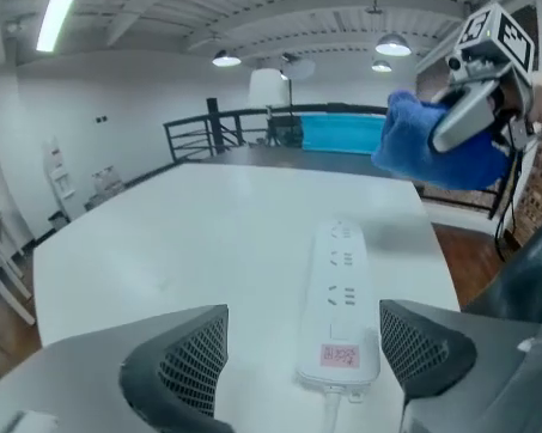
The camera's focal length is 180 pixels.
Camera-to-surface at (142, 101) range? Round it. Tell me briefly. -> Looks like 2.7 meters.
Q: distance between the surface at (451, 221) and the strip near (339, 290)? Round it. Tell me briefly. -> 1.9 meters or so.
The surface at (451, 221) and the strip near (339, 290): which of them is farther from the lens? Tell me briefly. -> The surface at (451, 221), by depth.
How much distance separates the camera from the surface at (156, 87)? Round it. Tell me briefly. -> Roughly 2.8 meters from the viewpoint.
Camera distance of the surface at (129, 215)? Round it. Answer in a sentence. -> It's about 0.4 meters away.
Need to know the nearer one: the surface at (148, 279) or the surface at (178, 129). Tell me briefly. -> Closer: the surface at (148, 279)
